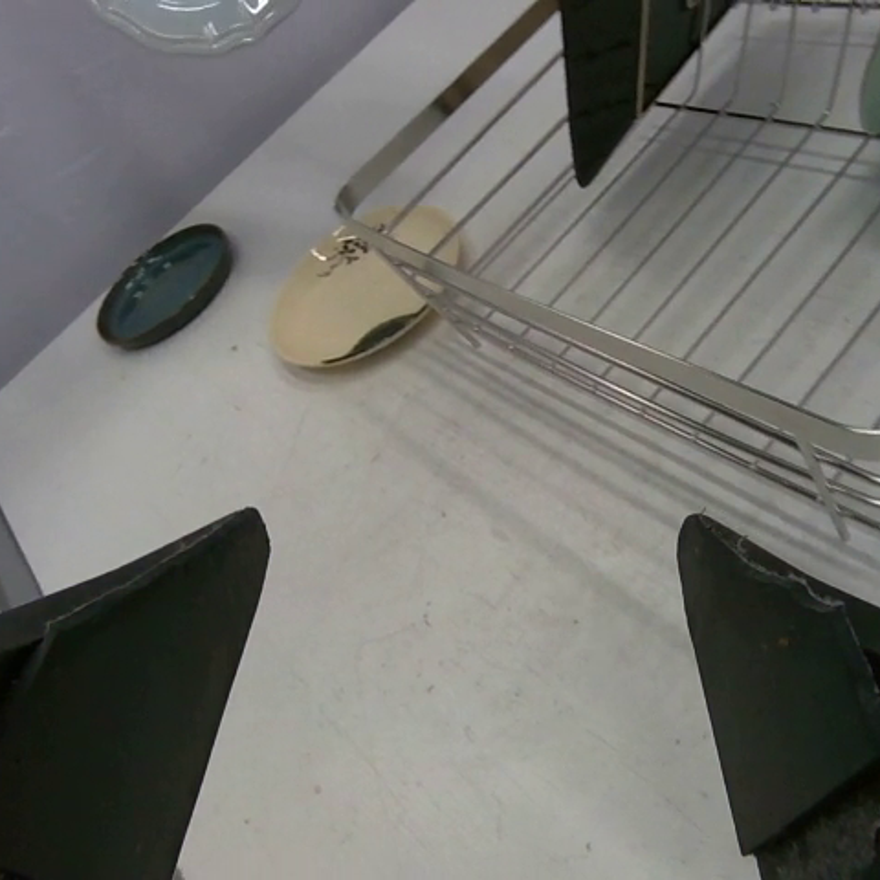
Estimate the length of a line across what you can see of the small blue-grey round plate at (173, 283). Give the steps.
True size ≈ 13.6 cm
Edges: (111, 343), (223, 232)
Size in the image = √((223 - 111)² + (343 - 232)²) = 158 px
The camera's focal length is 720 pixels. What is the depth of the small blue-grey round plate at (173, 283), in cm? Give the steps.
Depth = focal length · true size / size in the image = 720 · 13.6 / 158 = 62.0 cm
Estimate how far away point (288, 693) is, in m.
0.349
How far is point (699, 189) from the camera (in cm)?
43.2
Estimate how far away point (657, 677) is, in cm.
28.4
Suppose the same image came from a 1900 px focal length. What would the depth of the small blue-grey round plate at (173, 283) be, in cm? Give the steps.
Depth = focal length · true size / size in the image = 1900 · 13.6 / 158 = 163.5 cm
